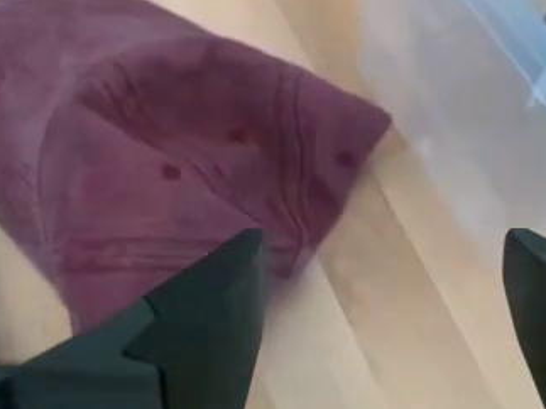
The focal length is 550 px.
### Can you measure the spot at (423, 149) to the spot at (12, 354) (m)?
About 0.222 m, straight-line.

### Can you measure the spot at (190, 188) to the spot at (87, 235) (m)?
About 0.041 m, straight-line.

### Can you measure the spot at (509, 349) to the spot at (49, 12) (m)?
About 0.284 m, straight-line.

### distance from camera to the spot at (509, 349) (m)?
Depth: 0.258 m.

